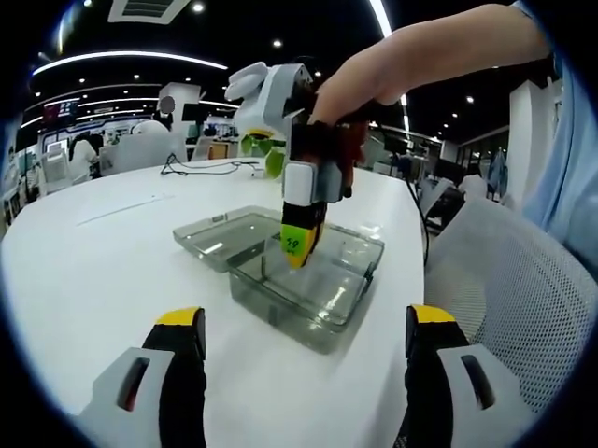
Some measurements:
Quick one: depth of the surface at (383, 188)? Report lengths in cm. Answer in JSON. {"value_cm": 99.6}
Please give distance of the surface at (383, 188) from the surface at (136, 209). Report lengths in cm. Answer in JSON. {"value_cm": 106.0}
Please report the distance between the lens and the surface at (404, 355). Report lengths in cm. Answer in JSON. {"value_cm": 13.5}
Based on this photo, what's the distance between the surface at (377, 272) and the surface at (212, 370)? Report lengths in cm. Answer in JSON. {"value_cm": 24.0}
